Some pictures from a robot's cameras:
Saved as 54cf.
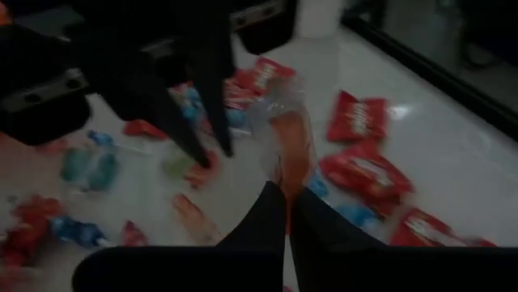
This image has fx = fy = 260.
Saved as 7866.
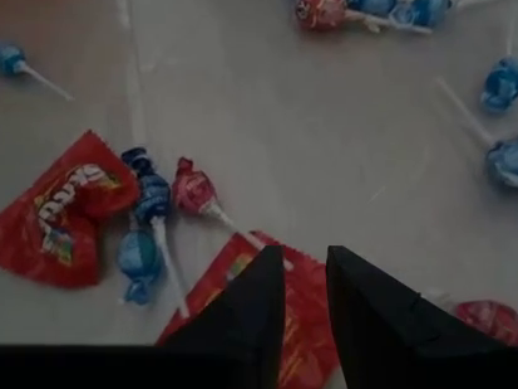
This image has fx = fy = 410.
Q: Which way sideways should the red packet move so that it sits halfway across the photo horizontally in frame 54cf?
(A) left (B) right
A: A
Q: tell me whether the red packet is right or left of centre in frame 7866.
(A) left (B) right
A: A
